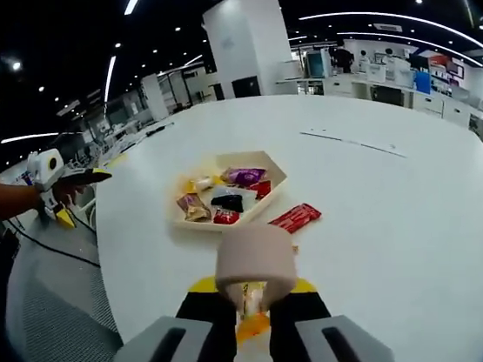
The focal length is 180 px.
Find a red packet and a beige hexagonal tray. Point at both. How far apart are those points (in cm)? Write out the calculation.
Red packet: at (295, 217), depth ≈ 23.9 cm
Beige hexagonal tray: at (273, 163), depth ≈ 31.7 cm
Difference in the image plane ≈ 8.7 cm
Depth difference = 31.7 - 23.9 = 7.8 cm
Distance = sqrt(difference in the image plane^2 + depth difference^2) = sqrt(8.7^2 + 7.8^2) = 11.7 cm
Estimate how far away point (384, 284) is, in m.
0.145
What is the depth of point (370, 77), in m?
1.512
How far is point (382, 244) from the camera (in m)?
0.183
